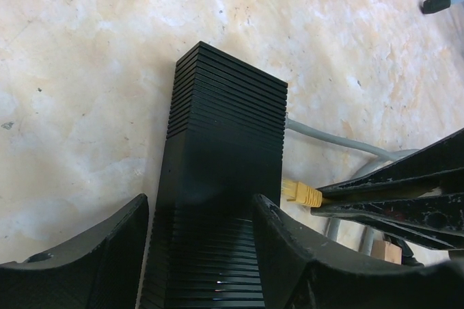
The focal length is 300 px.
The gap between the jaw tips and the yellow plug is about 7.5 cm.
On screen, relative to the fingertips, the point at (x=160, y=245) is lower.
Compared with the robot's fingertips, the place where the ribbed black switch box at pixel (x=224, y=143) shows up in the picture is higher.
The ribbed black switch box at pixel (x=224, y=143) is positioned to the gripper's right.
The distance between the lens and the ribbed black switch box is 15.3 cm.
